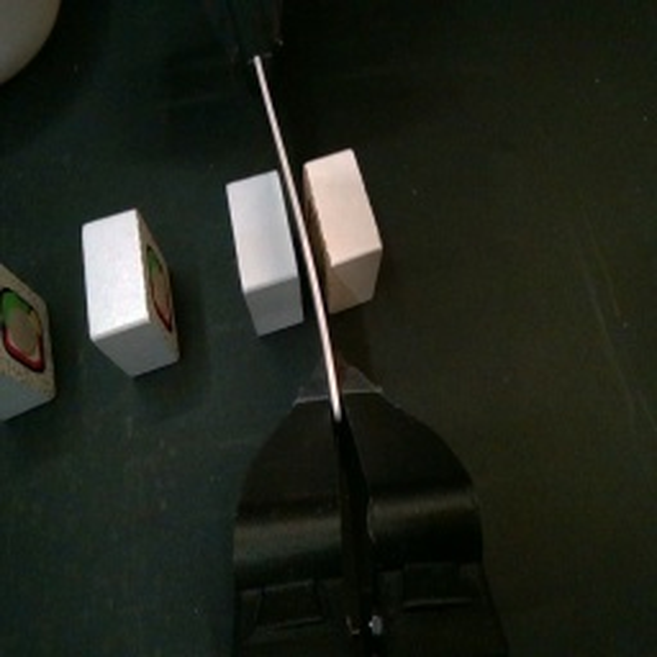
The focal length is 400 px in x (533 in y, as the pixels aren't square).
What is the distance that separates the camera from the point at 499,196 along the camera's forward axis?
15.7cm

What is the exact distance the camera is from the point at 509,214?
0.511ft

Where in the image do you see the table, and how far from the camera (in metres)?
(511,232), 0.154 metres

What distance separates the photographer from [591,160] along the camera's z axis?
16.2 centimetres

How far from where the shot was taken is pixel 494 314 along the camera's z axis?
14.6cm

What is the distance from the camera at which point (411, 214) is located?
0.154m

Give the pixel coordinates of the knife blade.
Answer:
[306, 234]

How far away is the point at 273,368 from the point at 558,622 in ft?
0.359

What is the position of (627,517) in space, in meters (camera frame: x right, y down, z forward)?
(0.099, 0.046, 0.132)

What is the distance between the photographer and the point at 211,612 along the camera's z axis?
0.122 metres

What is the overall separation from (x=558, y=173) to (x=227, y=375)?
0.142 metres

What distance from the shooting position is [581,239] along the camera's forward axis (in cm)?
15.4

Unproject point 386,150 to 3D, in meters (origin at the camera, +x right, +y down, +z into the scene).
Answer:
(0.023, -0.054, 0.161)

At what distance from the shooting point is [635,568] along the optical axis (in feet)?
0.423

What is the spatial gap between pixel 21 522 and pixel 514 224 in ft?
0.616
